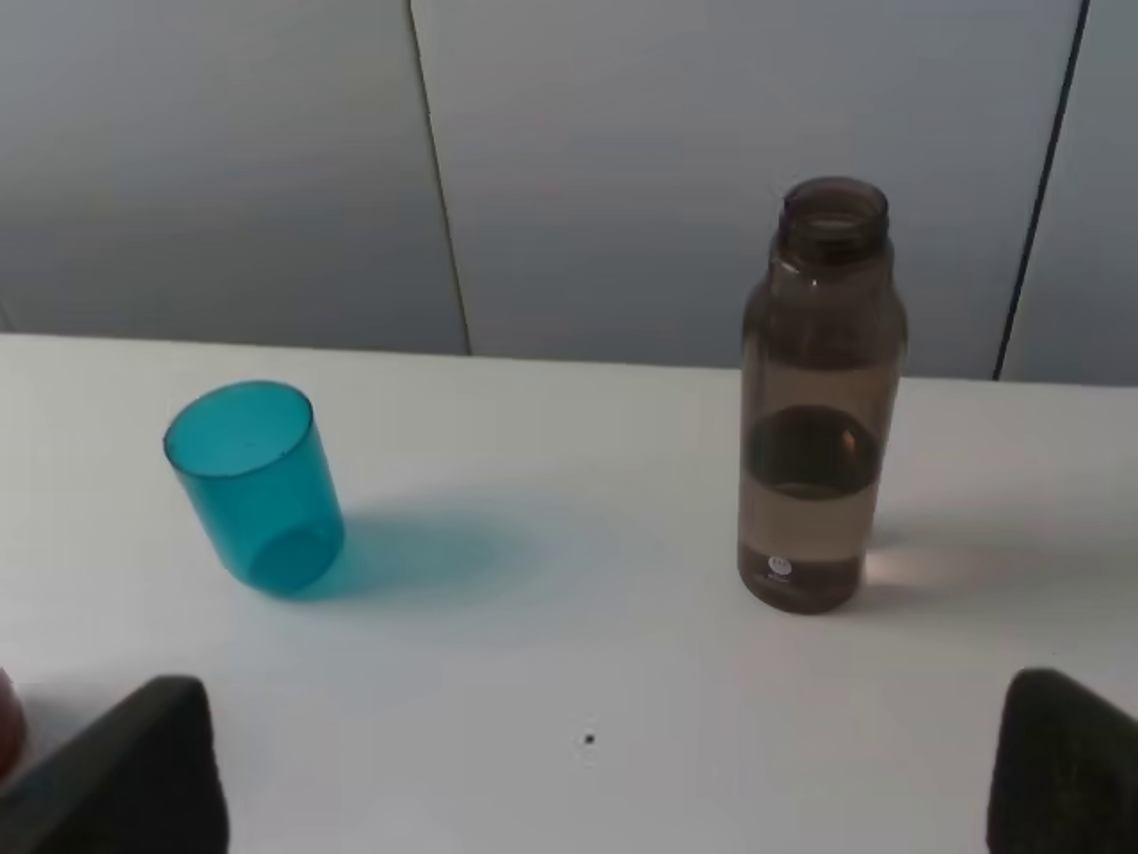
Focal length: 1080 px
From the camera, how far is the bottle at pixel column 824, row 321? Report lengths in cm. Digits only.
41.1

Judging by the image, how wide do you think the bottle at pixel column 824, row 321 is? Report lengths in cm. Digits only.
6.0

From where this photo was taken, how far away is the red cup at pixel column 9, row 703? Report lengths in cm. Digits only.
48.2

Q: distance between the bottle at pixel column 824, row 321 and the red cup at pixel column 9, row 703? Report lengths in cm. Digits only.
38.6

